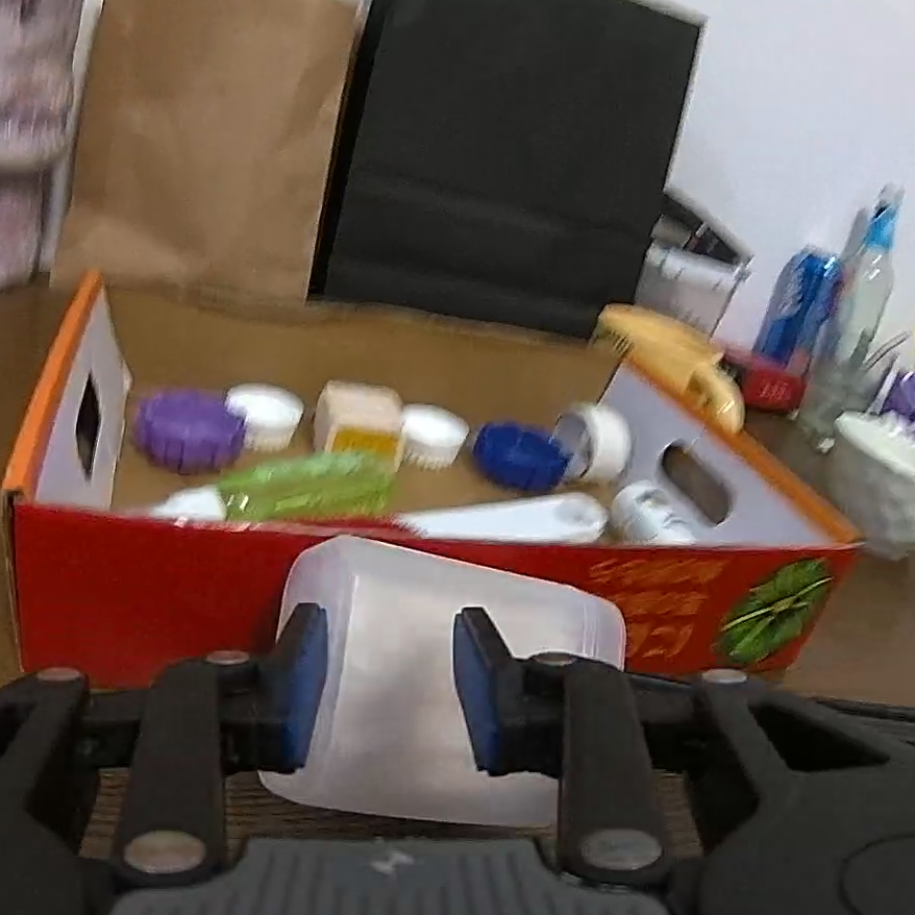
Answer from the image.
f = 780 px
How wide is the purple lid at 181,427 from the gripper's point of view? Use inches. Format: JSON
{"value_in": 2.1}
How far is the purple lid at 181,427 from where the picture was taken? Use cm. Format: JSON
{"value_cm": 35.9}
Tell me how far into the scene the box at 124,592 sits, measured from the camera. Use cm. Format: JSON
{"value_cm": 20.7}
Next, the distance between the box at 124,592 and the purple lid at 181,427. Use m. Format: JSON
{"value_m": 0.161}
